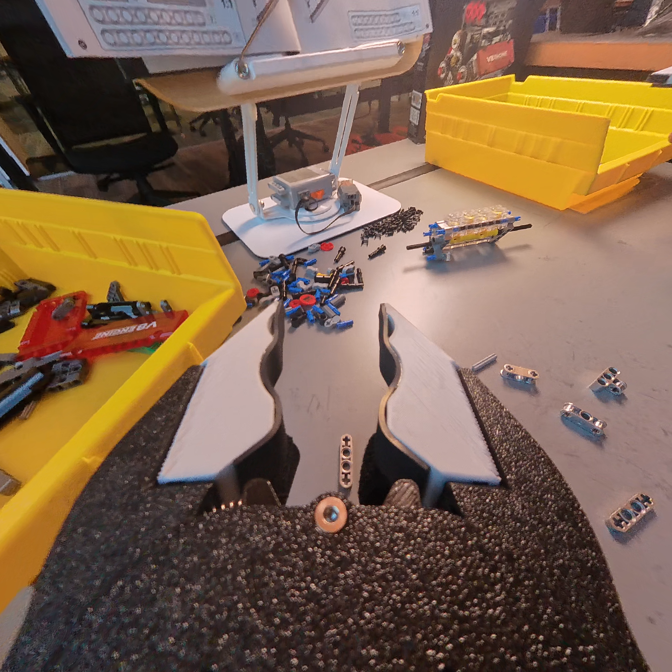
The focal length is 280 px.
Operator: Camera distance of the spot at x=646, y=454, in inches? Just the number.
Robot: 6.7
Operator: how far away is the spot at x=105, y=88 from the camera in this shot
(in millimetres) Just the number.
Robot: 1542
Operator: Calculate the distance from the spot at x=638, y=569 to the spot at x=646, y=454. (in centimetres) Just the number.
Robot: 6.8
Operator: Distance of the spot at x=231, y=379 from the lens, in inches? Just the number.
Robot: 3.5
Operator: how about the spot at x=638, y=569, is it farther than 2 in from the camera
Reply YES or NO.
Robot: YES.
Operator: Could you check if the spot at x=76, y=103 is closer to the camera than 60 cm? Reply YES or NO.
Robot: NO.
